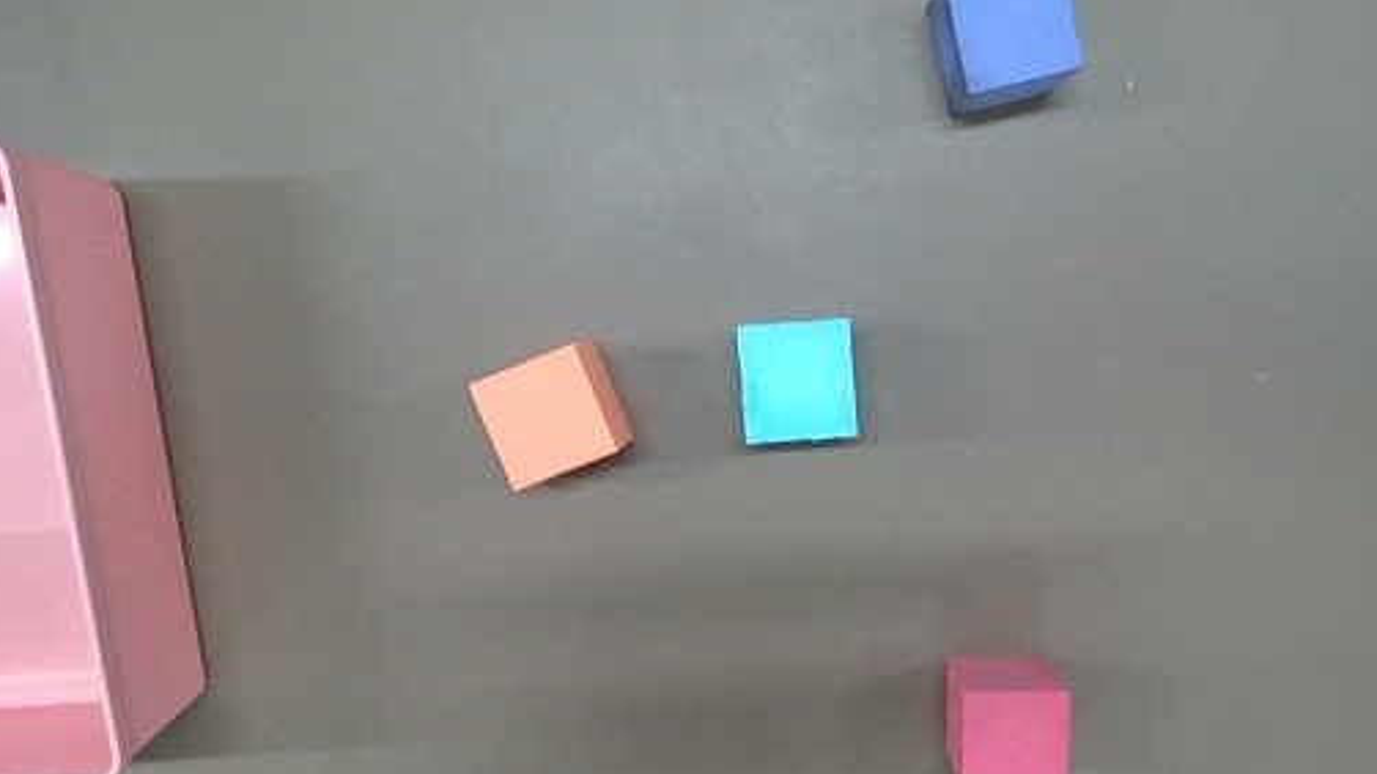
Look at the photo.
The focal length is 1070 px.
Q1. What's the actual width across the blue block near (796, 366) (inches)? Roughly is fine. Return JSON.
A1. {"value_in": 2}

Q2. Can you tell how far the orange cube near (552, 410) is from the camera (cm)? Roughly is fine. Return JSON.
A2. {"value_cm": 55}

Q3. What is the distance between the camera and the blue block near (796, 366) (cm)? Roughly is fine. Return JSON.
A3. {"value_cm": 55}

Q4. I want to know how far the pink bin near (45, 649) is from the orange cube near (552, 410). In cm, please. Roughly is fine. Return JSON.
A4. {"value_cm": 36}

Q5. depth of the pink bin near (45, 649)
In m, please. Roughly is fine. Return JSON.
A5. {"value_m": 0.63}

